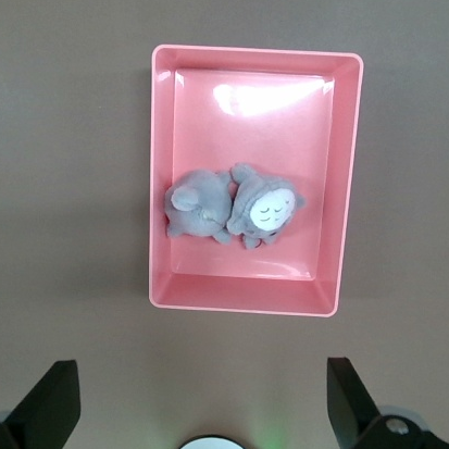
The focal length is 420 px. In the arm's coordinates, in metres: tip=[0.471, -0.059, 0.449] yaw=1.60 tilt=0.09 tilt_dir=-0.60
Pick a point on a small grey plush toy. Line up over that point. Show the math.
Small grey plush toy: at (198, 200)
Going straight down, the gripper lands at: (236, 199)
Error right in the picture ≈ -0.048 m
Error up in the picture ≈ 0.002 m
Picture right, in the arm's axes = (cos(yaw), sin(yaw)) = (cos(1.60), sin(1.60)) = (-0.029, 1.000)
Picture up, in the arm's axes = (-sin(yaw), cos(yaw)) = (-1.000, -0.029)
Move = error right · picture right + error up · picture up = -0.048 · (-0.029, 1.000) + 0.002 · (-1.000, -0.029) = (-0.001, -0.048) m
Goal = tip + move = (0.471, -0.059) + (-0.001, -0.048) = (0.470, -0.107) m
Length of the move = √((-0.001)² + (-0.048)²) = 0.048 m
Lined up already (within 0.02 m)? 0.048 ≥ 0.02, so no
